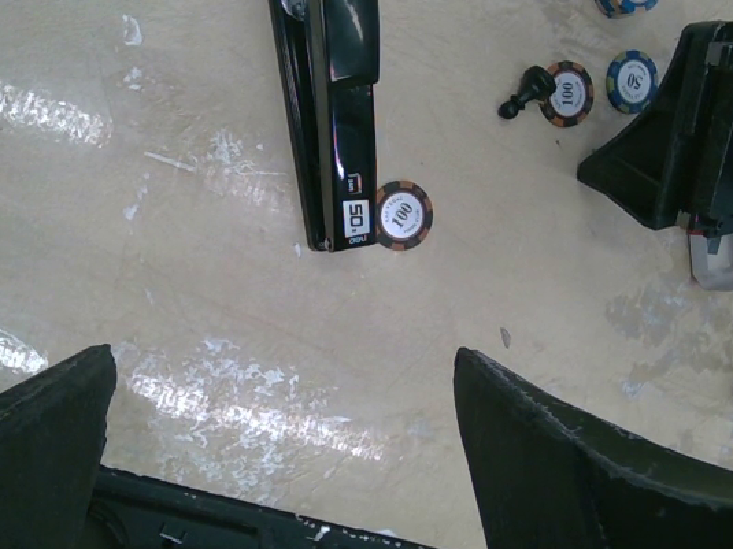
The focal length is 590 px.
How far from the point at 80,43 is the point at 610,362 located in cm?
37.6

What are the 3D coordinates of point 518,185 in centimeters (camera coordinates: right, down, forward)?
(9.2, -5.5, 36.8)

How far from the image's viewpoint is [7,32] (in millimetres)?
255

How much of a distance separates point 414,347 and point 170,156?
177 mm

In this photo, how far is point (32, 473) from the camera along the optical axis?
97mm

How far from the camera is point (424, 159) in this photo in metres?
0.34

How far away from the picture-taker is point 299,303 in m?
0.33

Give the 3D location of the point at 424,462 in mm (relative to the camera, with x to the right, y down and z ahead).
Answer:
(35, 116, 369)

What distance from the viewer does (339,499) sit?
351 mm

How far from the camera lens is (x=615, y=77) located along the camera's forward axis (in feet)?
1.25

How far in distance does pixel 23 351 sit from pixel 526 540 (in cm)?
26.1

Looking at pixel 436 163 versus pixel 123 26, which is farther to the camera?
pixel 436 163

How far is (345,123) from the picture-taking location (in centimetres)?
26.8

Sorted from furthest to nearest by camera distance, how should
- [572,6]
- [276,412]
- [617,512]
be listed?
[572,6], [276,412], [617,512]

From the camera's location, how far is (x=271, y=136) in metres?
0.31

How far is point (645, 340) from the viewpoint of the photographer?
1.389 ft

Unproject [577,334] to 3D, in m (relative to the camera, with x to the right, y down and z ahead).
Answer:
(0.138, 0.039, 0.401)

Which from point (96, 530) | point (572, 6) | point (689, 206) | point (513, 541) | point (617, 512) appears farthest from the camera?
point (572, 6)

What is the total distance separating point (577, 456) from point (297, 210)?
0.821ft

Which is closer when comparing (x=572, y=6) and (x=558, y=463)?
(x=558, y=463)

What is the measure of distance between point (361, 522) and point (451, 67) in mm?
274

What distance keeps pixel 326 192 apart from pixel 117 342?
0.432 ft

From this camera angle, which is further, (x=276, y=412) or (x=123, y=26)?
(x=276, y=412)
